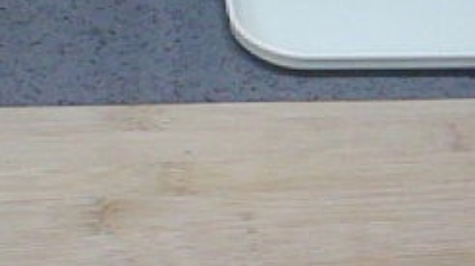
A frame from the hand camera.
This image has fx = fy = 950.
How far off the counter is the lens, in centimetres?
27.5
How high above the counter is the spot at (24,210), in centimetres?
1.7
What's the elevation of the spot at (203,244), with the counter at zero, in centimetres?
1.6
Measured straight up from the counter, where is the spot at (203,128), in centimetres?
1.7
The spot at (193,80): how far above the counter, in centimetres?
0.0
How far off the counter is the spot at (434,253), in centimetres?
1.6
